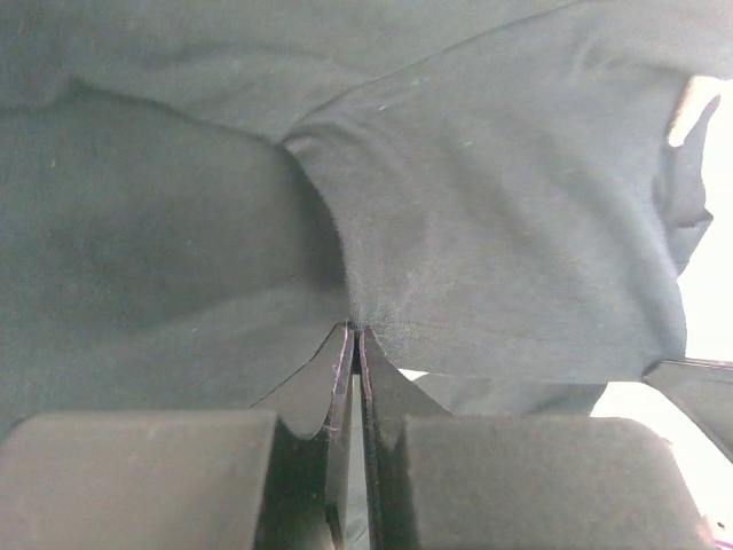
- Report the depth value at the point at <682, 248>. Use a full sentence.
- The range from the camera to the point at <682, 248> is 26.7 cm.
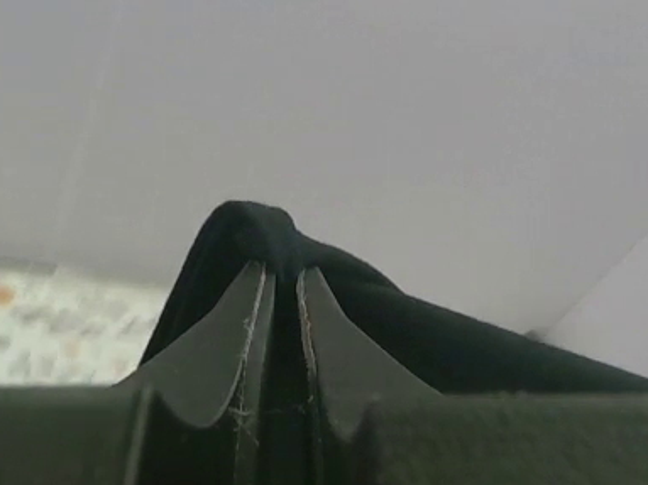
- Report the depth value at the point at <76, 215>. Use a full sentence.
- The range from the camera to the point at <76, 215> is 78.0 cm.
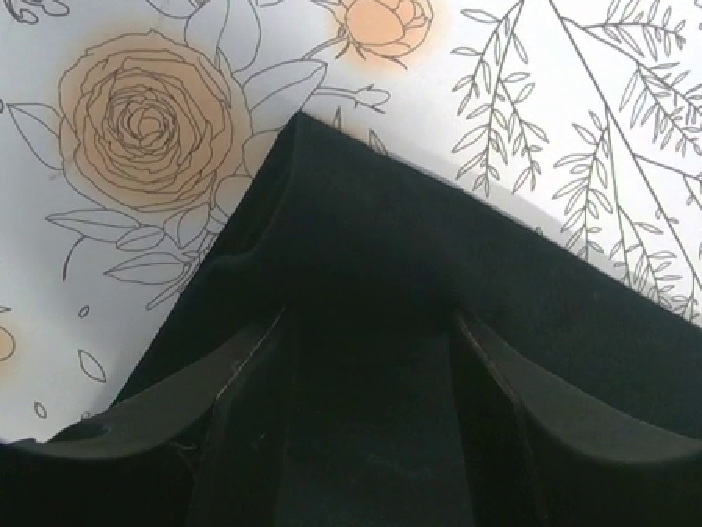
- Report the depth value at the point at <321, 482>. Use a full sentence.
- The range from the camera to the point at <321, 482> is 17.4 cm.
